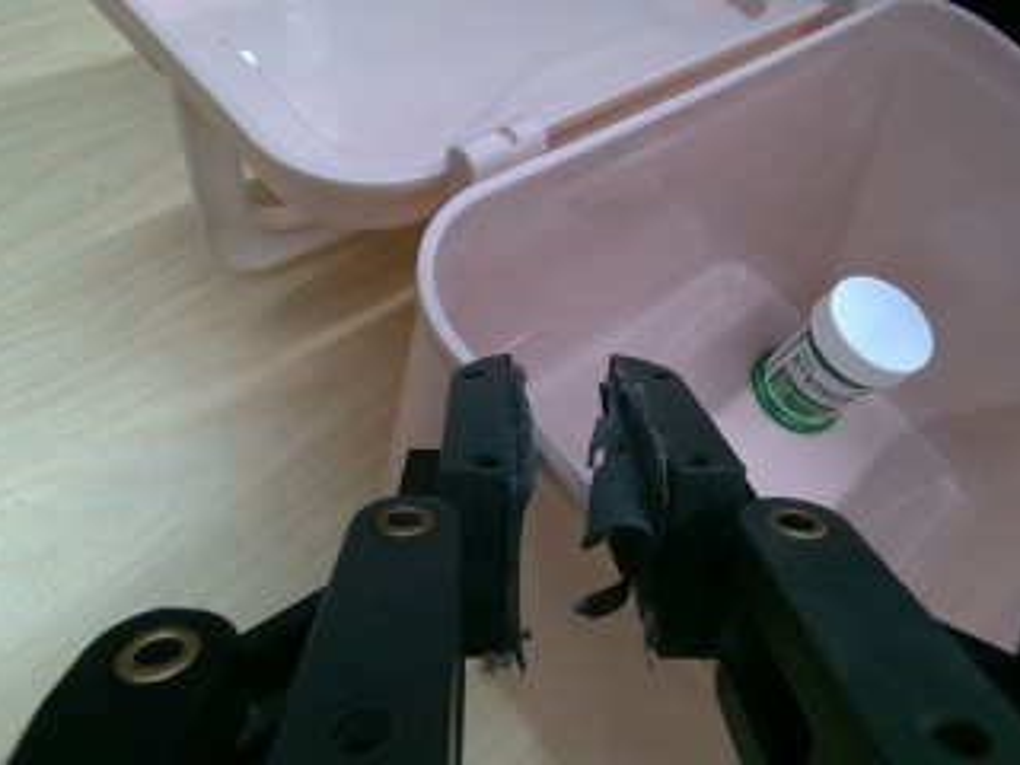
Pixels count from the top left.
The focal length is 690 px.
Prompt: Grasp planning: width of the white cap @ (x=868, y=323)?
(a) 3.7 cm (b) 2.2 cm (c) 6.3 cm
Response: a

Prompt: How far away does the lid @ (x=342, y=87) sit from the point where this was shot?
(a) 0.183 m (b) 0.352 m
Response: a

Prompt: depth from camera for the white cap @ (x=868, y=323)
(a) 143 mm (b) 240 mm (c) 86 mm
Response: b

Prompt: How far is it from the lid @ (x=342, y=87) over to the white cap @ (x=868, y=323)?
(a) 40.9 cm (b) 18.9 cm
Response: b

